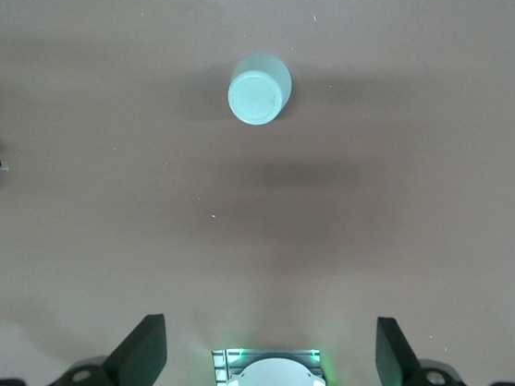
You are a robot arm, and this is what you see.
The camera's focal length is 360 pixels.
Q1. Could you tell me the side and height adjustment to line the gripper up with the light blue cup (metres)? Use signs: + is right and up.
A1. -0.026, 0.143

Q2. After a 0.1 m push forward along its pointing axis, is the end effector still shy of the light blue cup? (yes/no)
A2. Yes.

